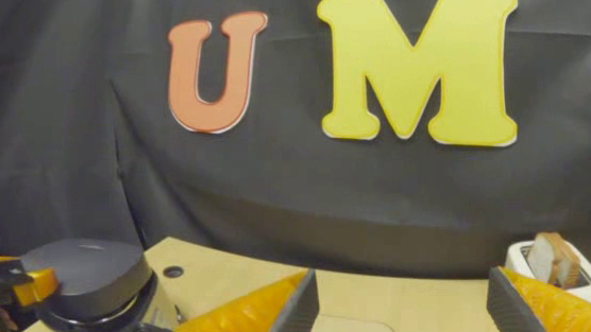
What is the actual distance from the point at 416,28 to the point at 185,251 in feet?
2.981

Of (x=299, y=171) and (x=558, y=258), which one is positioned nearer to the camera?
(x=558, y=258)

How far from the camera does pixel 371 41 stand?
57.6 centimetres

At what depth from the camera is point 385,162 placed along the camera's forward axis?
0.631 metres

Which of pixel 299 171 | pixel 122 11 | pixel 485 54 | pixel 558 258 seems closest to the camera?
pixel 558 258

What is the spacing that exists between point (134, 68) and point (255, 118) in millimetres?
552

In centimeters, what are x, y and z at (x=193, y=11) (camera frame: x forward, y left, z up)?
(81.7, 29.5, 44.6)

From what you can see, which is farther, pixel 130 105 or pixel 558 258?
pixel 130 105

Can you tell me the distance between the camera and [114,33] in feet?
3.324

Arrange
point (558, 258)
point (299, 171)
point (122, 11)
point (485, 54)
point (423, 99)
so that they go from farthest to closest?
point (122, 11), point (299, 171), point (423, 99), point (485, 54), point (558, 258)

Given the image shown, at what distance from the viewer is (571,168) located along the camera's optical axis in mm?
444

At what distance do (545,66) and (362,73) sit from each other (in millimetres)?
320

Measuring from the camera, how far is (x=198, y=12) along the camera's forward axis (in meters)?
0.809

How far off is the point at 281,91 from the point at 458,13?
393mm

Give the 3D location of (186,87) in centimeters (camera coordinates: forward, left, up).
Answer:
(88.2, 30.0, 22.8)

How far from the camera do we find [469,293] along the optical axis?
61.6cm

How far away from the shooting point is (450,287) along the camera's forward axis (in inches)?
25.61

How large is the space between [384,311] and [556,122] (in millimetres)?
513

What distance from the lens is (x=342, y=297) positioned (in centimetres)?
69.4

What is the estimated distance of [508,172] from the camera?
506 millimetres

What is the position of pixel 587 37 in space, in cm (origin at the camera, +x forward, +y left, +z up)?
(36.6, -43.8, 23.3)

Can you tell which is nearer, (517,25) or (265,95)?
(517,25)

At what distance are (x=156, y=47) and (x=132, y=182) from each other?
54.4cm
